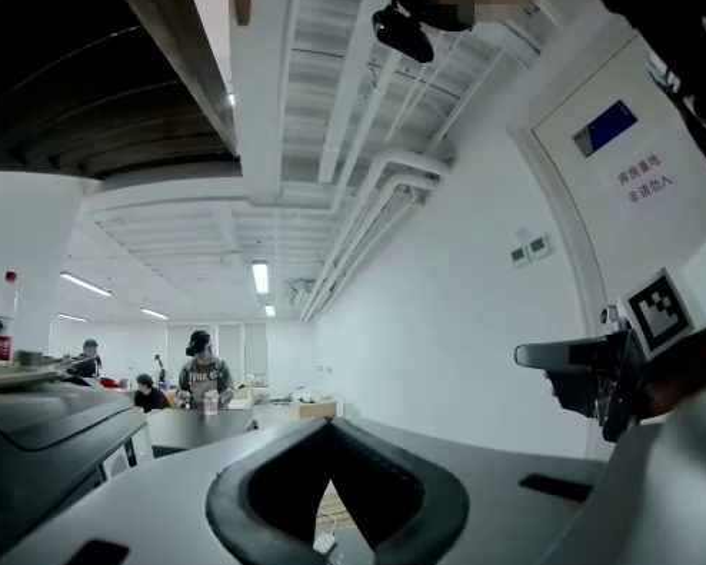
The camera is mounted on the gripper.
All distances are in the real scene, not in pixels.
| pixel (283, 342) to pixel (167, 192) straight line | 13.8 ft |
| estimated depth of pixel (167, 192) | 4.0 ft |
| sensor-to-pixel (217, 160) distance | 4.3 ft |
